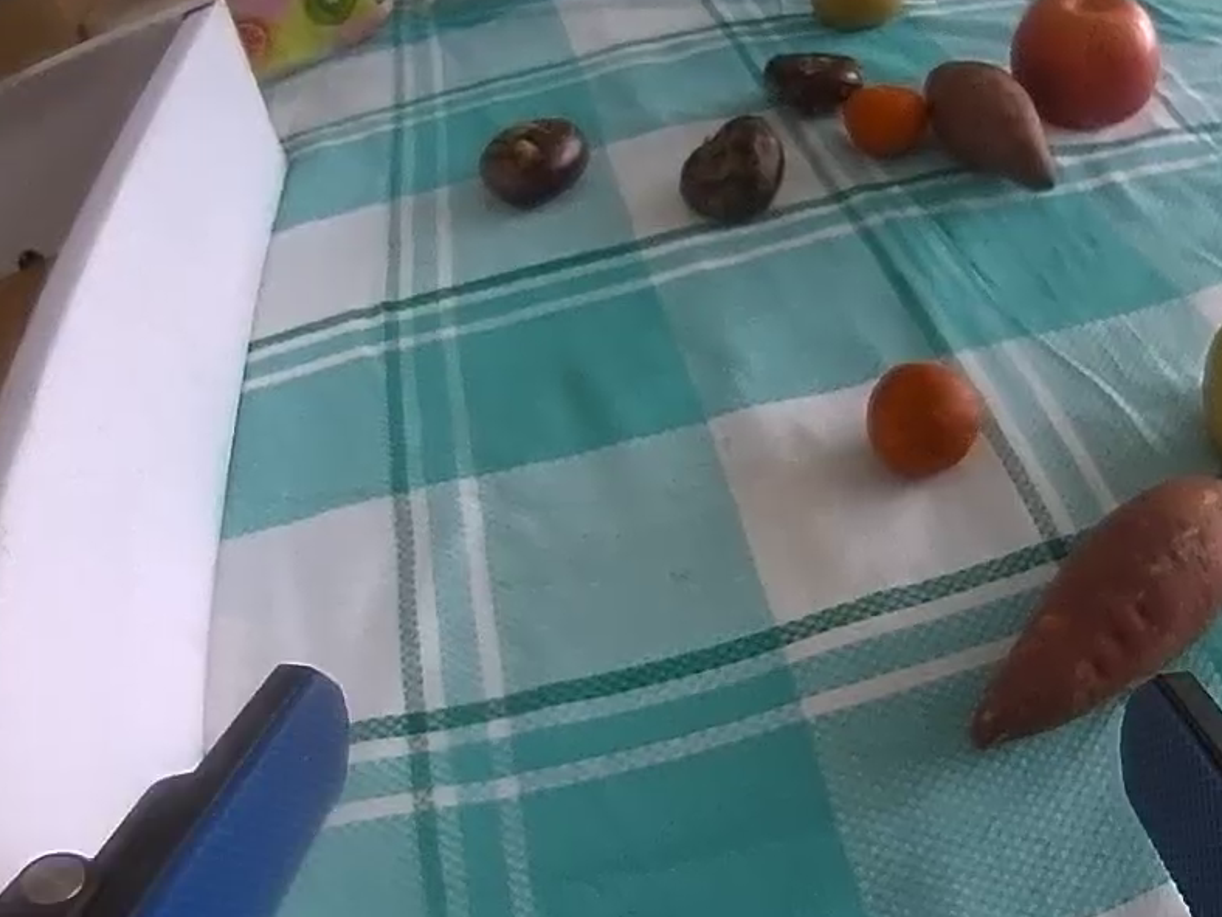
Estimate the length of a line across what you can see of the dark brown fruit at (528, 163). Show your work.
Physical span ≈ 4.4 cm
Endpoints: (490, 189), (579, 130)
Span in pixels = sqrt((579 - 490)^2 + (189 - 130)^2) = 107 px
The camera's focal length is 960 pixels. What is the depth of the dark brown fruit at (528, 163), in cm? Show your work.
Distance from the camera = focal length * physical span / span in pixels = 960 * 4.4 / 107 = 39.5 cm
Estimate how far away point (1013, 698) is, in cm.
20.3
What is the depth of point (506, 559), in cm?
26.7
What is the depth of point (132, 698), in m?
0.199
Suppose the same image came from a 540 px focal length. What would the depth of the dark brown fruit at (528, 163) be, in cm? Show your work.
Distance from the camera = focal length * physical span / span in pixels = 540 * 4.4 / 107 = 22.2 cm
